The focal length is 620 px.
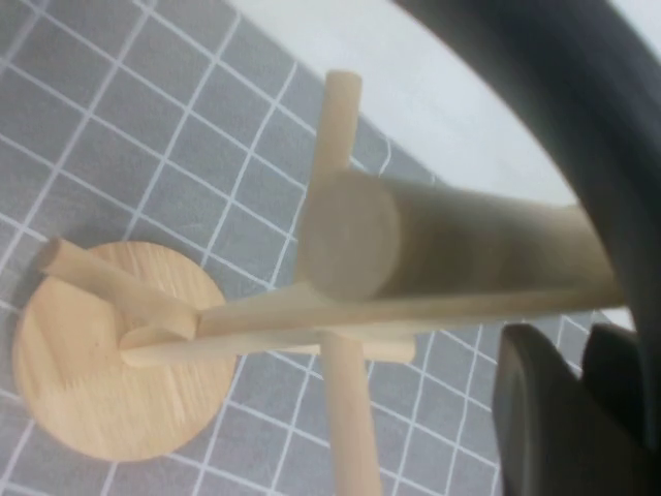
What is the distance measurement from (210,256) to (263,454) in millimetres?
128

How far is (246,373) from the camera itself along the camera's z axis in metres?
0.395

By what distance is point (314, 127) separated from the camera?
47.0 cm

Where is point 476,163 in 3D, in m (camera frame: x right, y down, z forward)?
(0.128, -0.076, 0.518)

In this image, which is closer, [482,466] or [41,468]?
[41,468]

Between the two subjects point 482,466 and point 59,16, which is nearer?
point 59,16

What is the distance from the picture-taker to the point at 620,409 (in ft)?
0.234

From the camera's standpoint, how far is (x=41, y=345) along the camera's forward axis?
1.028ft

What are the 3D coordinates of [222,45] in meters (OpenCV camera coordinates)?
(-0.069, -0.146, 0.436)

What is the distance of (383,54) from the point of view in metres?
0.450

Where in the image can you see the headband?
(537, 84)

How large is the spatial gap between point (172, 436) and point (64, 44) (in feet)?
0.774

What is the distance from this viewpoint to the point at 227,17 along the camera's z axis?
0.443 meters

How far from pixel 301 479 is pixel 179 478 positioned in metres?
0.083

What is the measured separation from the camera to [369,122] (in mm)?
504

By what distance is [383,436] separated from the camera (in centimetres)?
44.7

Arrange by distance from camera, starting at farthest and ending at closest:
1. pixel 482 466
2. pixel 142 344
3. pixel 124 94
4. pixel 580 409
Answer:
pixel 482 466 > pixel 124 94 > pixel 142 344 > pixel 580 409

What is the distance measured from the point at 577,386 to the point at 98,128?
0.348 m
